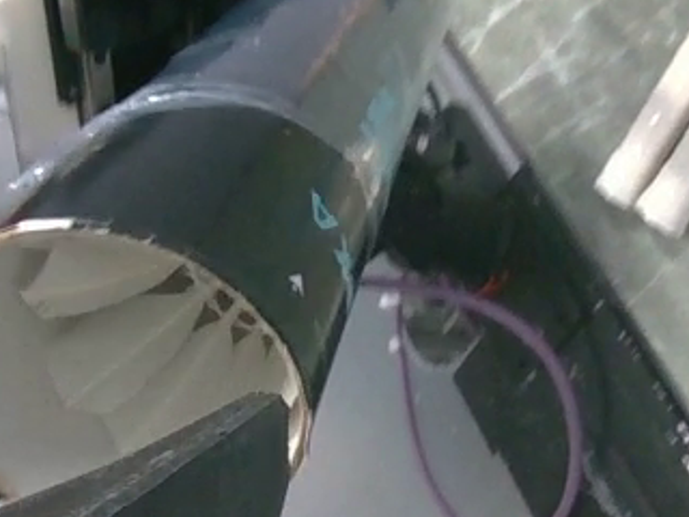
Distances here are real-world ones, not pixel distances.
| the spot at <197, 487> → the spot at <584, 225> length | 46 cm. |
| the spot at <466, 362> distance from lens | 61 cm. |
| closer to camera (the spot at <197, 487> vs the spot at <442, 233>) | The spot at <197, 487>. |
| the spot at <487, 481> camera distance | 58 cm. |
| the spot at <334, 436> depth estimate | 72 cm. |
| camera-nearest of the spot at <397, 319> and the spot at <584, 225> | The spot at <584, 225>. |
| 3D distance between the spot at <397, 319> and the spot at <334, 436> | 11 cm. |
| true distance the spot at <442, 233> to the spot at <487, 481> | 16 cm. |
